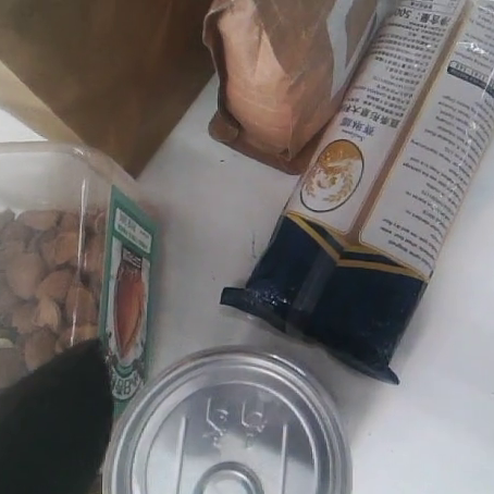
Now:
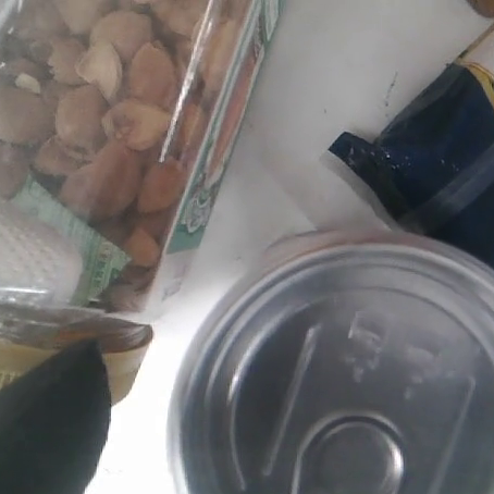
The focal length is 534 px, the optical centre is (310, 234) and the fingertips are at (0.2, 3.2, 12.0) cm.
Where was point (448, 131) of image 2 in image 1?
[285, 260]
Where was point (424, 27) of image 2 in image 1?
[260, 198]
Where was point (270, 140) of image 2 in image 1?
[181, 314]
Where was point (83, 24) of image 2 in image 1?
[29, 292]
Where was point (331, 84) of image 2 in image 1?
[211, 259]
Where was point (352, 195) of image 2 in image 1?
[253, 328]
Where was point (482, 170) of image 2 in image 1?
[317, 276]
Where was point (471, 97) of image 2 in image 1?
[293, 233]
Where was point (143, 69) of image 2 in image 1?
[72, 303]
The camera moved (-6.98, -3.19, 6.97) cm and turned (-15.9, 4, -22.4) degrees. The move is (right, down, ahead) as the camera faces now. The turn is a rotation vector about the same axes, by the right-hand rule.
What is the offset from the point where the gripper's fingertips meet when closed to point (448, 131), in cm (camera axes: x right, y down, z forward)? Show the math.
In image 1: (285, 260)
Lens distortion: small
Corrected for the turn = (285, 260) rotated by (15.9, -4, 22.4) degrees = (268, 94)
Disparity in x = 268 - 448 = -180 px
Pixels from centre = 268 - 310 = -42 px
Depth = (focal length * move right - pixels from centre * move ahead) / disparity = (534 * (-6.98) - (-42) * 6.97) / (-180) = (-3727.32 - (-292.74)) / (-180) = -3434.58 / (-180) = 19.1 cm
Right of the camera = (x - centre x) * depth / focal length = (448 - 310) * 19.1 / 534 = 4.9 cm
Down from the camera = (y - centre y) * depth / focal length = (131 - 234) * 19.1 / 534 = -3.7 cm
From the fingertips = (right, down, depth) - fingertips = (4.9, -3.7, 19.1) - (0.2, 3.2, 12.0) = (4.7, -6.9, 7.1) cm
Would the fingertips close on that exact spot? no
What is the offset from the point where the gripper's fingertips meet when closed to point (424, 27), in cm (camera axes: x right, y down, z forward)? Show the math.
In image 1: (260, 198)
Lens distortion: small
Corrected for the turn = (260, 198) rotated by (15.9, -4, 22.4) degrees = (267, 19)
Disparity in x = 267 - 424 = -157 px
Pixels from centre = 267 - 310 = -43 px
Depth = (focal length * move right - pixels from centre * move ahead) / disparity = (534 * (-6.98) - (-43) * 6.97) / (-157) = (-3727.32 - (-299.71)) / (-157) = -3427.61 / (-157) = 21.8 cm
Right of the camera = (x - centre x) * depth / focal length = (424 - 310) * 21.8 / 534 = 4.7 cm
Down from the camera = (y - centre y) * depth / focal length = (27 - 234) * 21.8 / 534 = -8.5 cm
From the fingertips = (right, down, depth) - fingertips = (4.7, -8.5, 21.8) - (0.2, 3.2, 12.0) = (4.5, -11.7, 9.8) cm
Would the fingertips close on that exact spot? no
